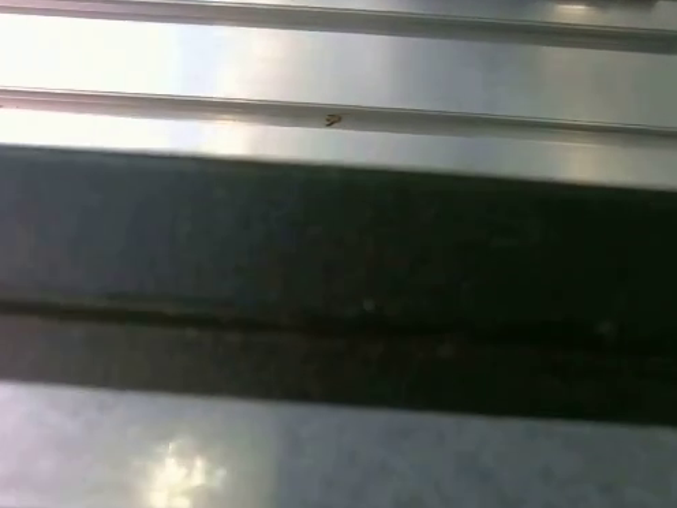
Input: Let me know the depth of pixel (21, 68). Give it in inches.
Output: Approx. 8.6 in
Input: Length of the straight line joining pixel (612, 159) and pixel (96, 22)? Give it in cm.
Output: Approx. 20.8 cm
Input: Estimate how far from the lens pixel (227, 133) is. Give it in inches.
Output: Approx. 8.3 in
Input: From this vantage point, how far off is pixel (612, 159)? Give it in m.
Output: Approx. 0.202 m
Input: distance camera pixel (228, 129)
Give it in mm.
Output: Approx. 212 mm
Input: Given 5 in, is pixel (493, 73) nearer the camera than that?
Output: No
